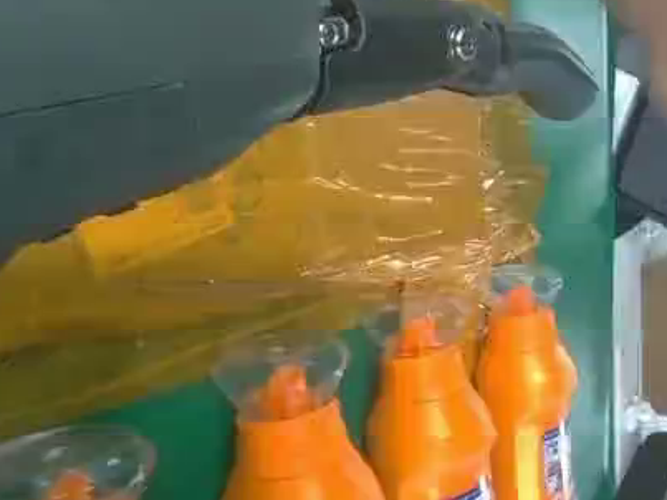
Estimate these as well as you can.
Depth-wise, which is further back, the point at (643, 106) or the point at (239, 356)? the point at (643, 106)
Do you think the point at (30, 264) or the point at (214, 361) is closer to the camera? the point at (30, 264)
So how far is the point at (239, 356) from the point at (643, 106)? (Unit: cm) 73 cm
